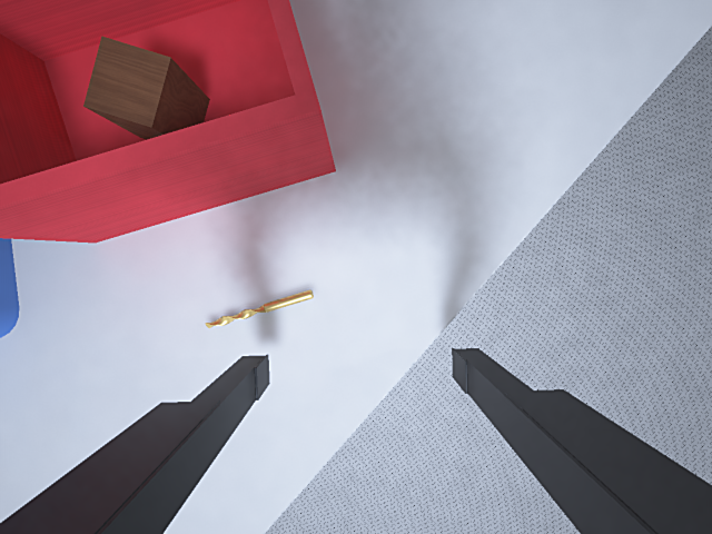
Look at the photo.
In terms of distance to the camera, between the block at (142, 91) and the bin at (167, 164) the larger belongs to the block.
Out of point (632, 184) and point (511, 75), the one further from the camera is point (632, 184).
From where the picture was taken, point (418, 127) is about 18 centimetres away.
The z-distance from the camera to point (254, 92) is 17 centimetres.
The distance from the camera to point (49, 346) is 18 centimetres.
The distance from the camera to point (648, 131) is 91 centimetres.
